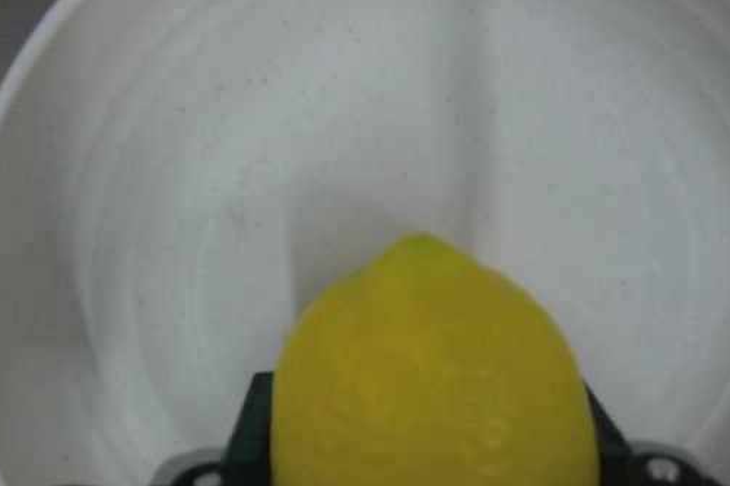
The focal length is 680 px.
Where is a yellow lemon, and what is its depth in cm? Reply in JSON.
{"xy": [429, 387], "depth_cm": 11.2}
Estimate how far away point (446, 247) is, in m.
0.140
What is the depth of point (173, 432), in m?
0.156
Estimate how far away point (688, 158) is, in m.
0.147
